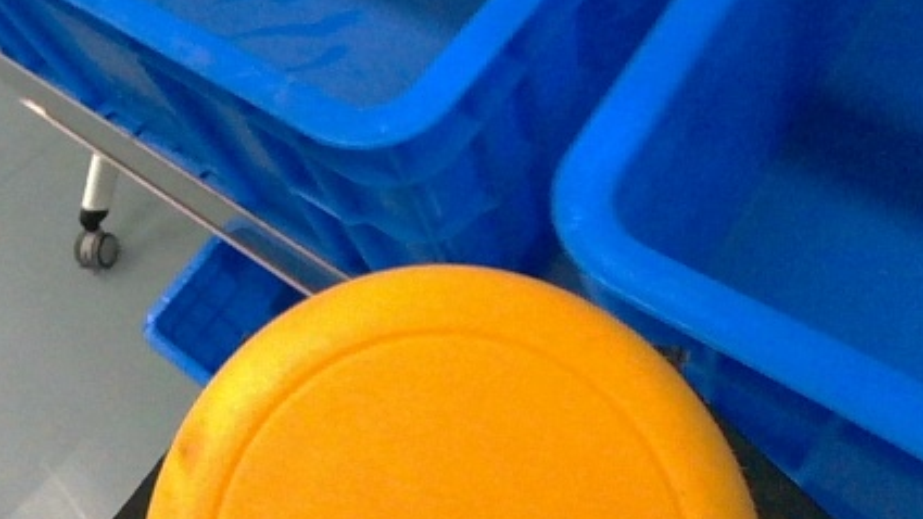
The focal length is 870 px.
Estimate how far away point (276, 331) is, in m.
0.066
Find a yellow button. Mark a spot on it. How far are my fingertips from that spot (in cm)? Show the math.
Where the fingertips would meet: at (442, 385), depth ≈ 10.1 cm
Yellow button: at (459, 489), depth ≈ 6.6 cm
Forward = object depth - fingertip depth = 6.6 - 10.1 = -3.5 cm
Right of the fingertips ≈ -0.2 cm
Down from the fingertips ≈ 0.0 cm
Straight-line distance = √(forward² + right² + down²) = √((-3.5)² + (-0.2)² + 0.0²) = 3.5 cm
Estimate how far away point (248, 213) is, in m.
0.433
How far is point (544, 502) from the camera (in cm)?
6.5
